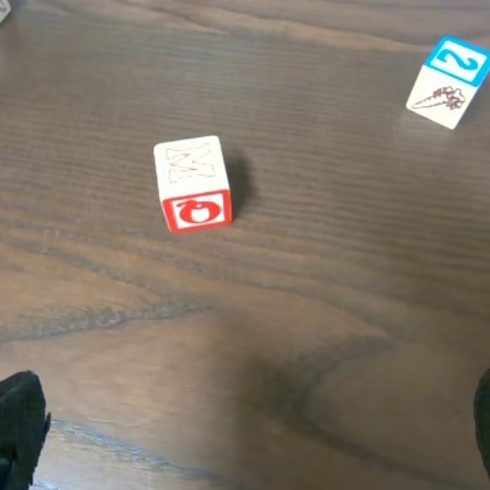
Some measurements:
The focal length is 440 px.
Width-wise, the block located at (458, 66) comes in at 1.1 inches.
